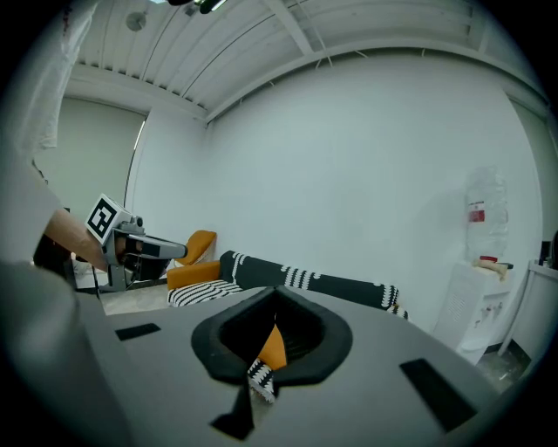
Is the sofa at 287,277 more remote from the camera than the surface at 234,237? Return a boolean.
false

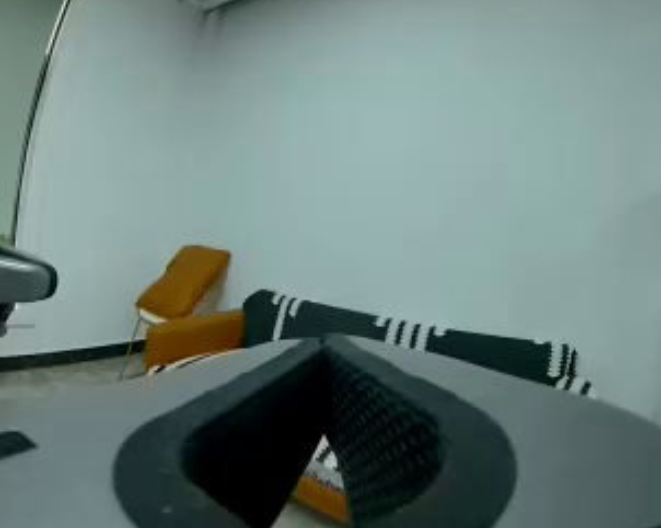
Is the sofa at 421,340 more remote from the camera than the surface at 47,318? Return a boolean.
false

